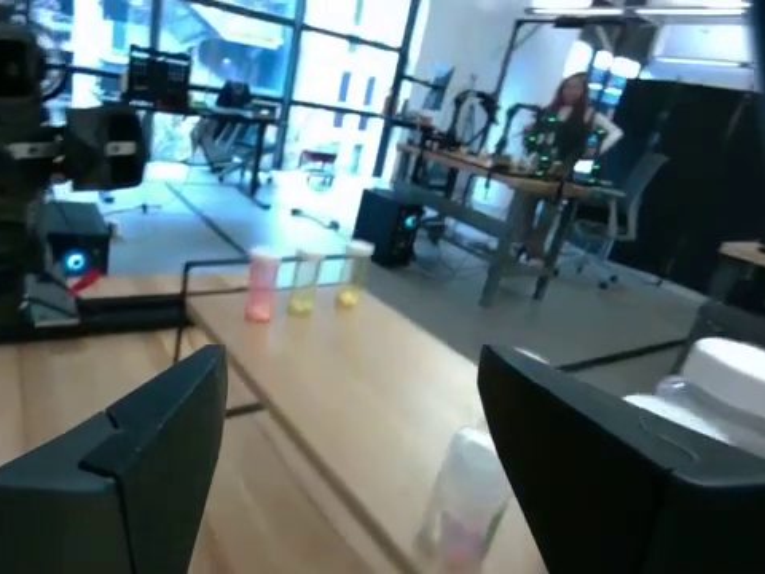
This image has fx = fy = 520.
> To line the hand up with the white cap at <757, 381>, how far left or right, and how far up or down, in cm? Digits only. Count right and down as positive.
[+18.7, +6.7]
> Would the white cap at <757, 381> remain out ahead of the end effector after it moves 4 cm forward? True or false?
True
